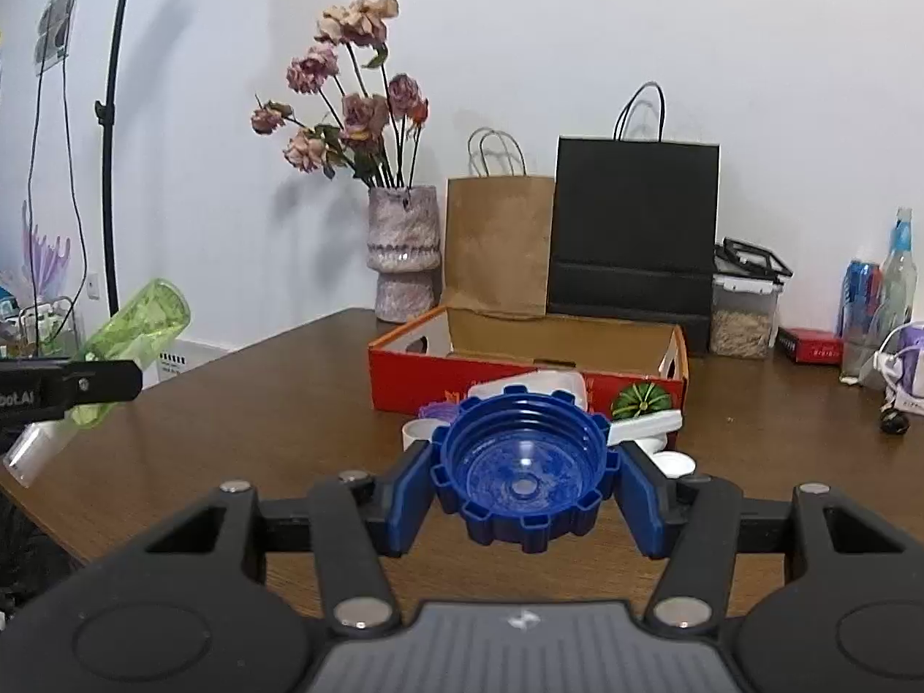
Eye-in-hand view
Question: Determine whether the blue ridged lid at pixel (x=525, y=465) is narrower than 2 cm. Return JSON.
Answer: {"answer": false}

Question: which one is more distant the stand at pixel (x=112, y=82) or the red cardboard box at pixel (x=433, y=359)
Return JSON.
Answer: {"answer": "stand"}

